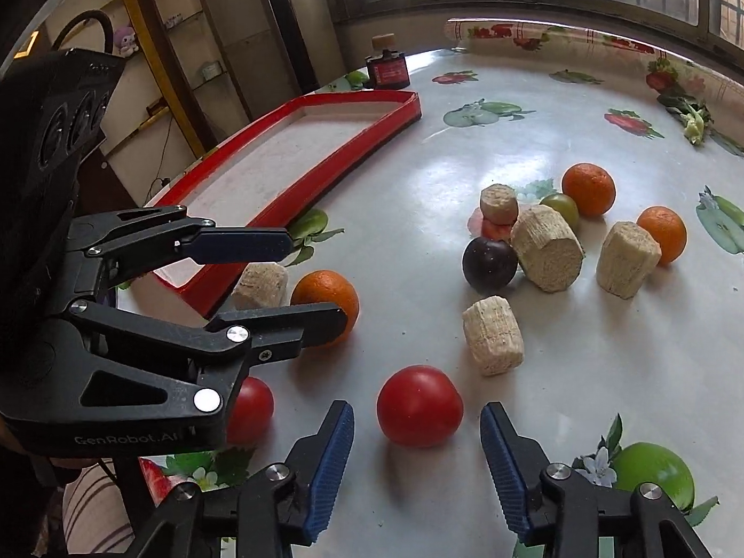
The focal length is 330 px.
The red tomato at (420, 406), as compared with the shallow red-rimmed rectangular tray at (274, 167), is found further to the right in the image.
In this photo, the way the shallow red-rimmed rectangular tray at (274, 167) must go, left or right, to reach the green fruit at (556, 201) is right.
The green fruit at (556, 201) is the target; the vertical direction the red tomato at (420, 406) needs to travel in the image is up.
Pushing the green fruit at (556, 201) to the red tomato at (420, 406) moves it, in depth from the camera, closer
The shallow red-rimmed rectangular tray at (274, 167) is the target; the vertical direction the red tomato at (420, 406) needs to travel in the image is up.
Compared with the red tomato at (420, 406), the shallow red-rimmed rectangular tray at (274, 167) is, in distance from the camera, farther.
